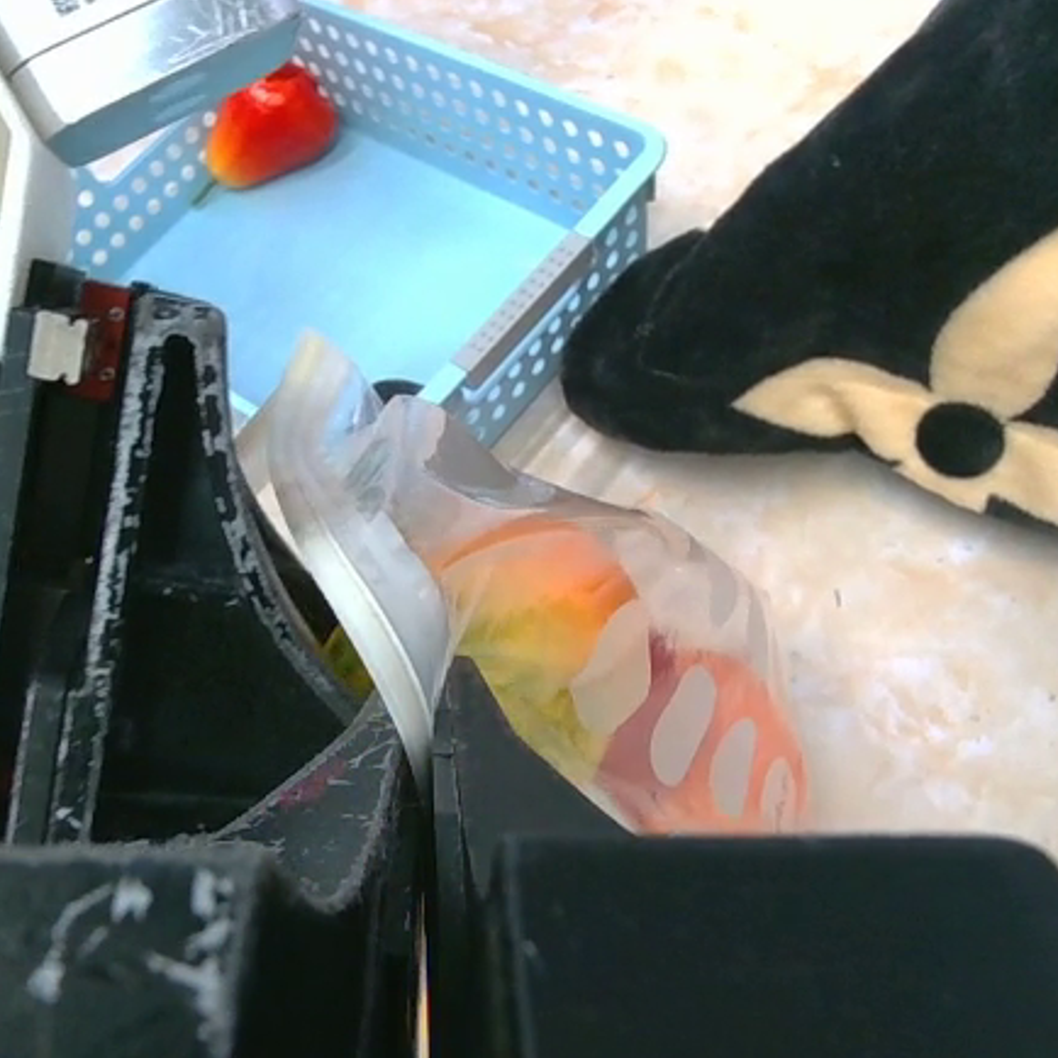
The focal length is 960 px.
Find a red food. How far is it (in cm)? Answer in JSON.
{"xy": [279, 125], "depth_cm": 53.2}
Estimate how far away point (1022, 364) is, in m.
0.30
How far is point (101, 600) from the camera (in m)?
0.13
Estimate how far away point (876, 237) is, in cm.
30.8
